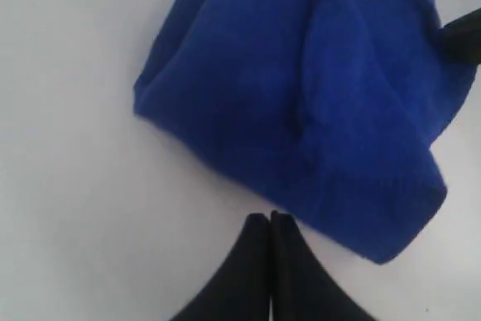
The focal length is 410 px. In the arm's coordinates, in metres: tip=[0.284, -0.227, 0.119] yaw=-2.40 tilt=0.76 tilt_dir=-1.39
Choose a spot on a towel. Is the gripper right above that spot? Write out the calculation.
Towel: at (290, 95)
Where the gripper would land: (175, 245)
Gap right in the image ≈ 0.056 m
Gap up in the image ≈ 0.084 m
Image right, in the arm's axes = (cos(yaw), sin(yaw)) = (cos(-2.40), sin(-2.40)) = (-0.737, -0.675)
Image up, in the arm's axes = (-sin(yaw), cos(yaw)) = (0.675, -0.737)
Move = gap right × image right + gap up × image up = 0.056 × (-0.737, -0.675) + 0.084 × (0.675, -0.737) = (0.015, -0.100) m
New position = tip + move = (0.284, -0.227) + (0.015, -0.100) = (0.299, -0.327) m
Distance to move = √(0.015² + (-0.100)²) = 0.101 m
Lined up (within 0.02 m)? 0.101 ≥ 0.02, so no
